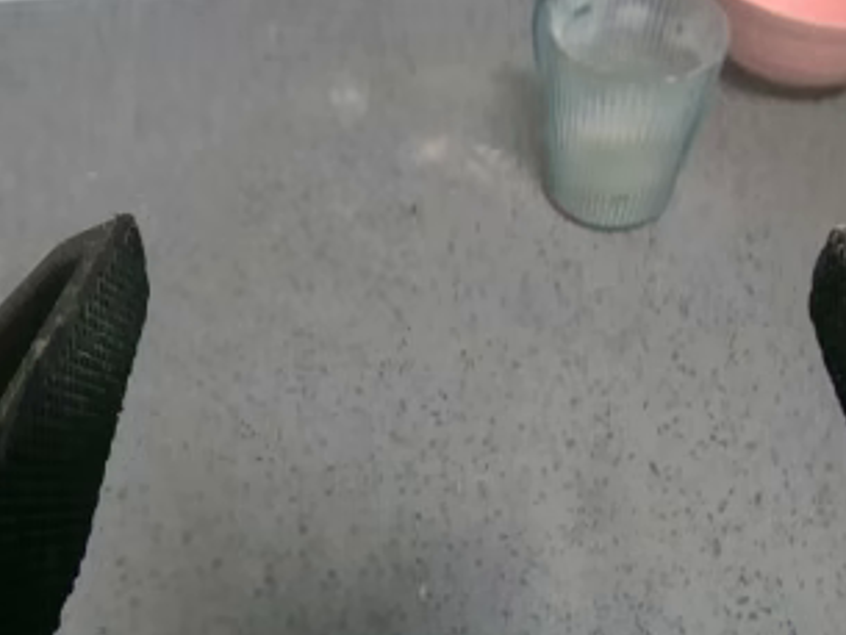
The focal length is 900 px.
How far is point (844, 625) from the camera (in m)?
0.350
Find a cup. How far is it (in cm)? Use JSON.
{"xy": [628, 29], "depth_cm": 46.0}
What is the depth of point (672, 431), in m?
0.406
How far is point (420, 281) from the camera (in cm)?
46.5
